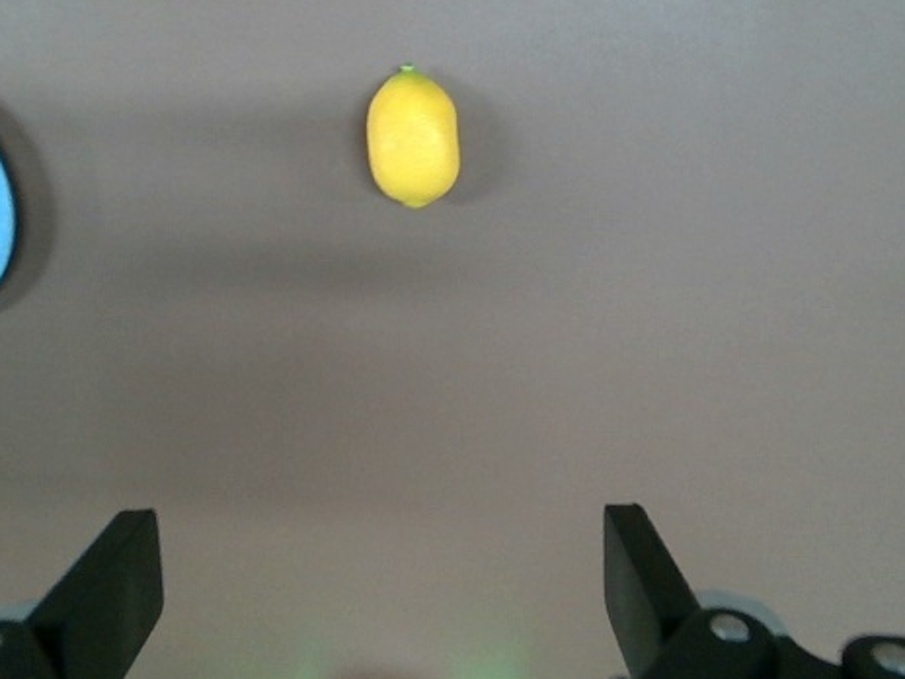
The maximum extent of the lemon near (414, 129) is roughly 3.7 inches.
